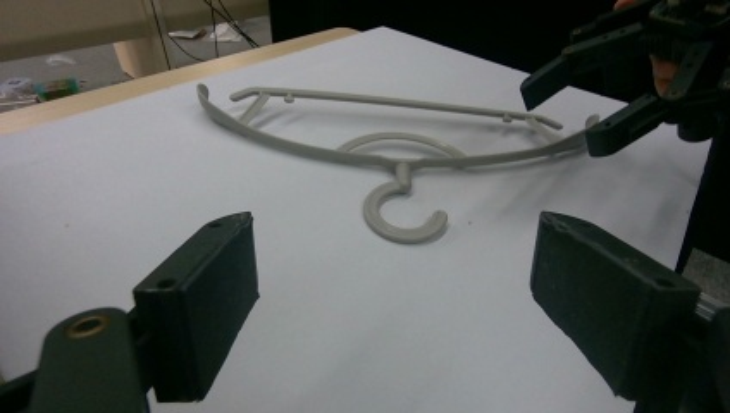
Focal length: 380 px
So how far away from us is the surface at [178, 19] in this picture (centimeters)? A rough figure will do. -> Somewhere near 146 cm.
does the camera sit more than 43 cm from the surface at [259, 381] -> no
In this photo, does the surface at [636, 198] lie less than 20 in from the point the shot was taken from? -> yes
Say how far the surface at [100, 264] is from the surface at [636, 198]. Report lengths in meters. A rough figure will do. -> roughly 0.43 m
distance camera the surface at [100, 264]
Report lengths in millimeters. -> That's 236 mm.
